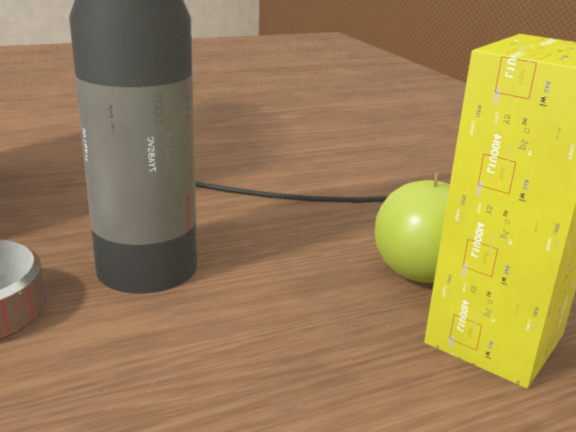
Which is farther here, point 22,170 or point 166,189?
point 22,170

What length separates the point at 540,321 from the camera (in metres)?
0.37

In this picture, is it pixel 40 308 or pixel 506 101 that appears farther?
pixel 40 308

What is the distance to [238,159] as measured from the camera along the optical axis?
70.6 cm

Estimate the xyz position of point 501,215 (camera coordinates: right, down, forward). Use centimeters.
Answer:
(11.9, 0.0, 36.0)

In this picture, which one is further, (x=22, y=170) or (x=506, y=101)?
(x=22, y=170)

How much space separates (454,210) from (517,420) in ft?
0.41

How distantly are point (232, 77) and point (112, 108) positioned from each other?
2.108 ft

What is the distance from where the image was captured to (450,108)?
0.92 m

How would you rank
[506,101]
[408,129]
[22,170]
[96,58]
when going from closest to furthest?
[506,101] < [96,58] < [22,170] < [408,129]

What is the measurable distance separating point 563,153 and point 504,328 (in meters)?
0.11

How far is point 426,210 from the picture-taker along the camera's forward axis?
0.45 meters

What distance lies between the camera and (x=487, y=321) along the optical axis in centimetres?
38.8

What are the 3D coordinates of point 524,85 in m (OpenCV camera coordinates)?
(0.120, -0.067, 0.329)

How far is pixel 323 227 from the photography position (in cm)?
56.8

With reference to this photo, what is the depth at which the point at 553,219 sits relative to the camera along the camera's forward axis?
0.34 metres

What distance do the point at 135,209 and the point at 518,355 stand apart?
25.9 cm

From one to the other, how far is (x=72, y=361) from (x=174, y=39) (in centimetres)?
20.7

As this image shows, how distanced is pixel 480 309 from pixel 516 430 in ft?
0.23

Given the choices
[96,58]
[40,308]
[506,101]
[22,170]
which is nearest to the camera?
[506,101]

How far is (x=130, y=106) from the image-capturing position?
40.2 centimetres

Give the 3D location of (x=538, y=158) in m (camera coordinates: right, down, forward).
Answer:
(0.131, -0.030, 0.337)

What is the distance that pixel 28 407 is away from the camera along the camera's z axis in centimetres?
35.7
